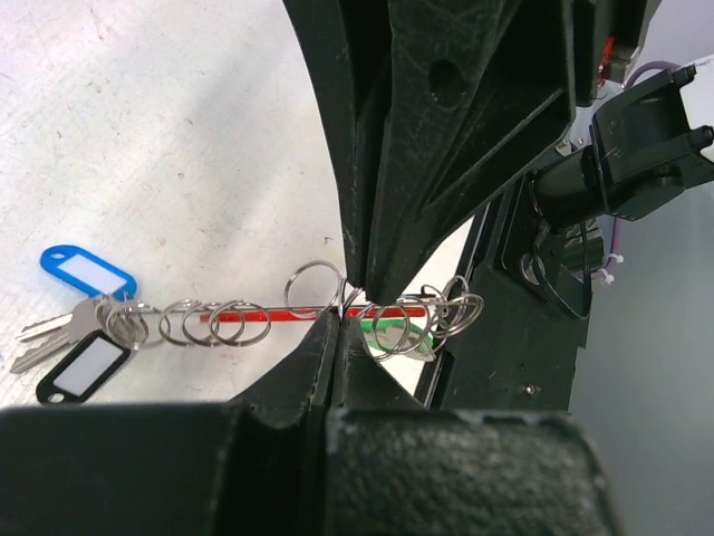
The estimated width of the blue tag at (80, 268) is 18 mm.
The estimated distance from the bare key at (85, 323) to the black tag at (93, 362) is 20 mm.
